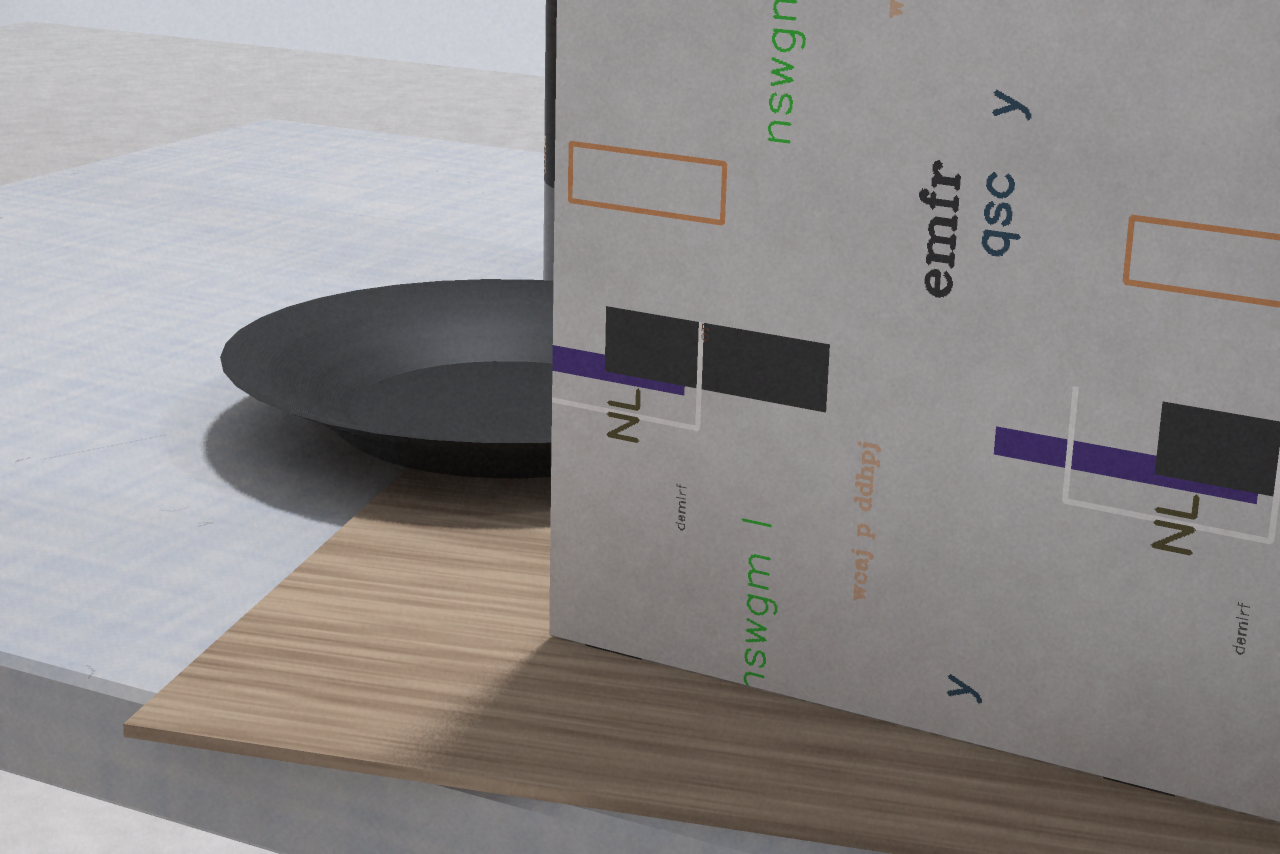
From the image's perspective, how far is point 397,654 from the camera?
16.55 inches

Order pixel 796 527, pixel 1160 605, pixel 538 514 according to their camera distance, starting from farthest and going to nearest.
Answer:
pixel 538 514 > pixel 796 527 > pixel 1160 605

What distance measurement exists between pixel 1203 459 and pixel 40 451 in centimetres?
30.9

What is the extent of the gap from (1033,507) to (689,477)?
0.224ft

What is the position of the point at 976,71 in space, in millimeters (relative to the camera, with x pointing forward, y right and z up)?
(353, 56, 60)

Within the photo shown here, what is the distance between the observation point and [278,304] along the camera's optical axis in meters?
0.675

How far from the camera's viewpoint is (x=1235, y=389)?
34.6cm

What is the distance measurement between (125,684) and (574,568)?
3.56 inches

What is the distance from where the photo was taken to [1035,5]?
34.5 cm

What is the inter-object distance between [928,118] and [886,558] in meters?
0.081

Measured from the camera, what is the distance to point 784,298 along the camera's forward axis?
38.2cm

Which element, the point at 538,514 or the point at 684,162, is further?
the point at 538,514

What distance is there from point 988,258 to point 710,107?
0.190 feet

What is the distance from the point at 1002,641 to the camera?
0.379m

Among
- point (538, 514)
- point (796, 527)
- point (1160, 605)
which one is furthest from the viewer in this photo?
point (538, 514)

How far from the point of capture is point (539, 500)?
505 mm

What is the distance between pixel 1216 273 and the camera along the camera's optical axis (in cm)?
34.3

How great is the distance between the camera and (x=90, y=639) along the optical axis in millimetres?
430

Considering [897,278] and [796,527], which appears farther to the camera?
[796,527]

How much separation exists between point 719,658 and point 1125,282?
4.43 inches

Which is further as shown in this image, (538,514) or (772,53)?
(538,514)

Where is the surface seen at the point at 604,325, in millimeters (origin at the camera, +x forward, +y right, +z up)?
(403, -7, 19)

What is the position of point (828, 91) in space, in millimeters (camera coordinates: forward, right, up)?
(367, 33, 58)
